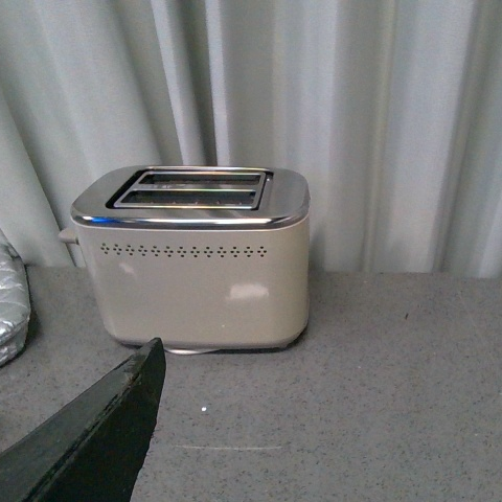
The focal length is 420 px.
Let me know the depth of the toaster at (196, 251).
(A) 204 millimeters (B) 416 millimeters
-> (B) 416 millimeters
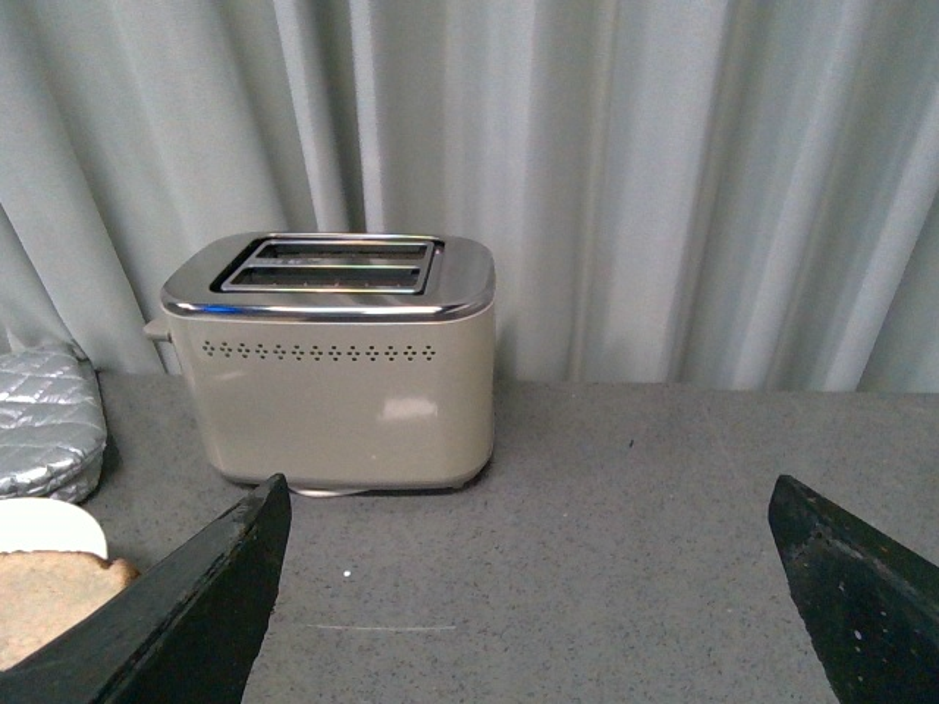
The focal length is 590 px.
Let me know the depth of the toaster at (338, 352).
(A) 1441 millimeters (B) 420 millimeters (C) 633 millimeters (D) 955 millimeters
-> (B) 420 millimeters
